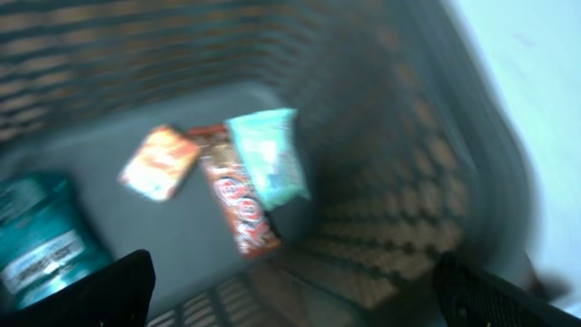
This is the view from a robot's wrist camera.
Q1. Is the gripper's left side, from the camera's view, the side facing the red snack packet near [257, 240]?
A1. yes

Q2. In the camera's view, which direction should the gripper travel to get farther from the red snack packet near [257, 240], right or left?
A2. right

